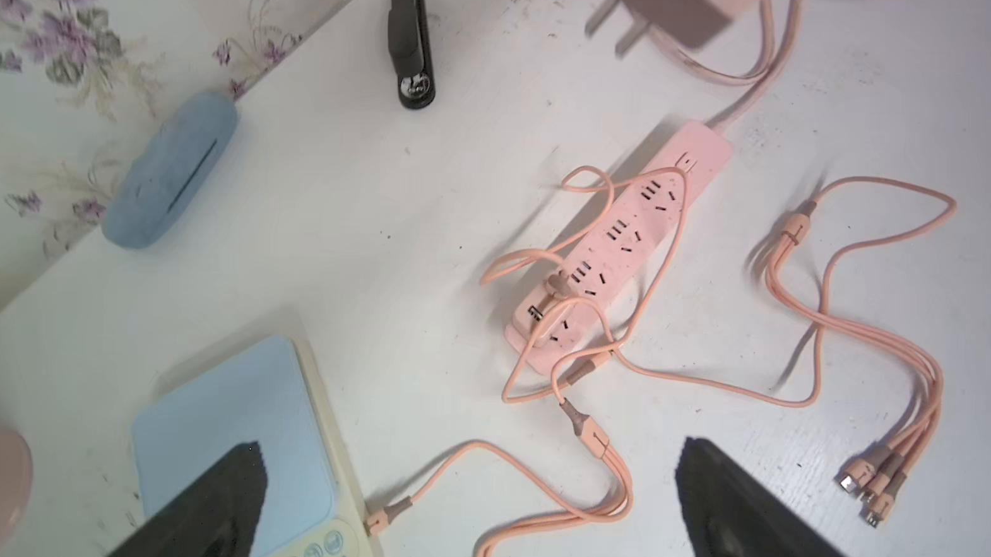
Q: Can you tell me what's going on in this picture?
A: A pale tabletop seen from above holds a socket strip, tangled charging cables, a blue case, a black object and a flat device with a light blue top, with dark gripper tips at the bottom edge.
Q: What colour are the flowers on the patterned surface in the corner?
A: Mostly purple
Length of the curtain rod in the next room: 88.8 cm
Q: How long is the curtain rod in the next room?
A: 88.8 cm
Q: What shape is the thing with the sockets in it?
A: It is a long, narrow rectangle with rounded corners.
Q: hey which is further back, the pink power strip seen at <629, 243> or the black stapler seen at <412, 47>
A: the black stapler
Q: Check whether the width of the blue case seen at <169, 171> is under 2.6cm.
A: no
